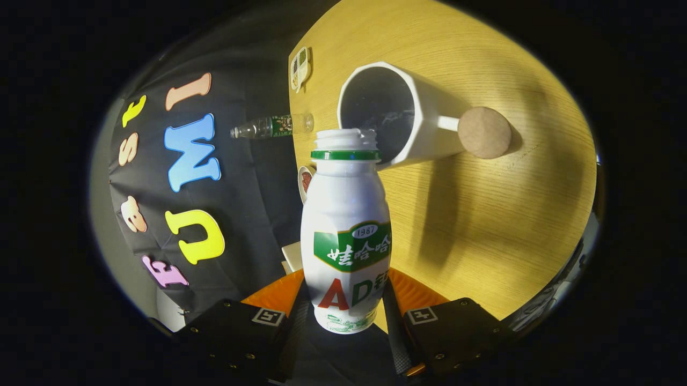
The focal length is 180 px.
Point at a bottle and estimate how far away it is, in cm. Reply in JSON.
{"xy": [344, 220], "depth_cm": 8.2}
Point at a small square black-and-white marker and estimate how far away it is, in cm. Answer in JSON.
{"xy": [268, 317], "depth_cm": 6.2}
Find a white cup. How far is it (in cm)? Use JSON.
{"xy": [366, 89], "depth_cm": 11.0}
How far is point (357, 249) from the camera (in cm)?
8.5
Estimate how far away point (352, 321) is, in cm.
10.4
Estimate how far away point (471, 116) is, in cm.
5.2
